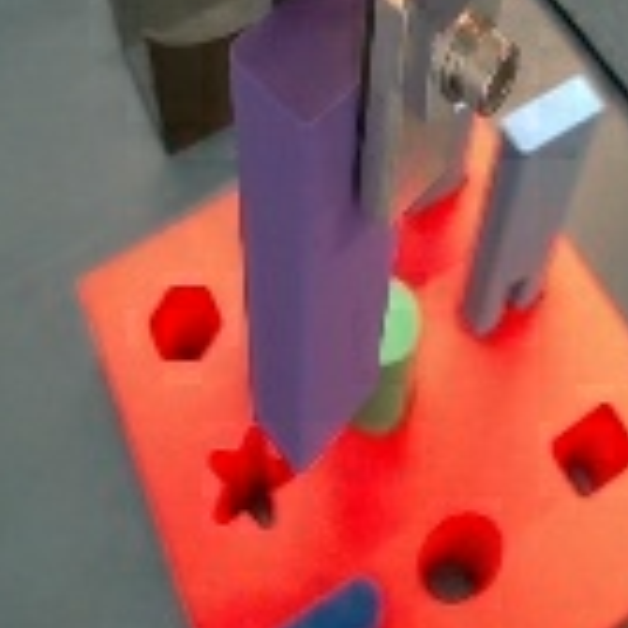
Question: Depth to the board near (x=536, y=564), please.
Answer: Somewhere near 31 cm.

Question: Depth to point (x=602, y=574), please.
Answer: Somewhere near 31 cm.

Question: Depth to point (x=185, y=405), please.
Answer: Somewhere near 34 cm.

Question: Depth to point (x=2, y=405), please.
Answer: Somewhere near 40 cm.

Question: Depth to point (x=517, y=7), please.
Answer: Somewhere near 53 cm.

